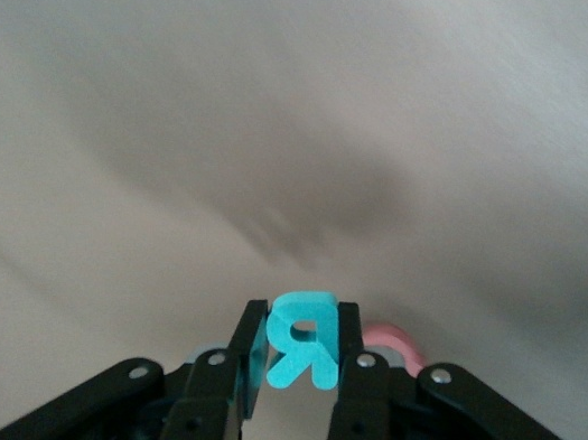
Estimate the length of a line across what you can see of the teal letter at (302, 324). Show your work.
Actual span ≈ 2.8 cm
Endpoints: (302, 291), (302, 373)
Span in the image = 373 − 291 = 82 px
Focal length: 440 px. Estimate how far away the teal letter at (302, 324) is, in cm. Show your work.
Distance = focal length × actual span ÷ span in the image = 440 × 2.8 ÷ 82 = 15.0 cm
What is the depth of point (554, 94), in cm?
17.8
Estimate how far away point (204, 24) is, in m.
0.196
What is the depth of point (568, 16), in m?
0.168
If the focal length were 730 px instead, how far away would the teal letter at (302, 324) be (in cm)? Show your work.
Distance = focal length × actual span ÷ span in the image = 730 × 2.8 ÷ 82 = 24.9 cm
